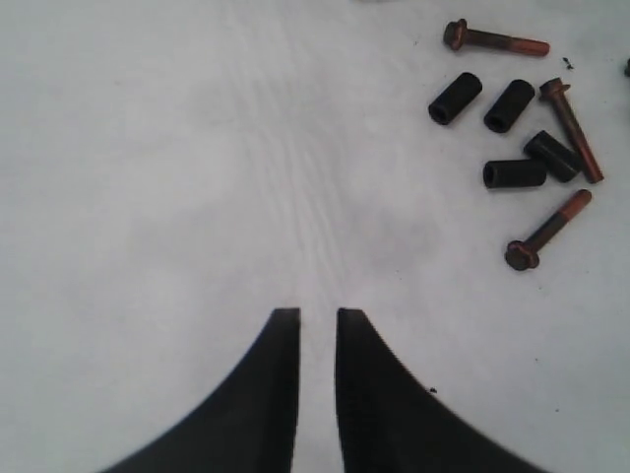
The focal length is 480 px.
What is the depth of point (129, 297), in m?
0.278
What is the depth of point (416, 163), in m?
0.320
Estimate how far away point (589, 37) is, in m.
0.362
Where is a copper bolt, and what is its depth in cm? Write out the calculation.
Pixel: (552, 91)
Edges: (550, 80), (588, 180)
Apparent size = √((588 − 550)² + (180 − 80)²) = 107 px
True size ≈ 7.0 cm
Depth = focal length × true size / apparent size = 480 × 7.0 / 107 = 31.4 cm
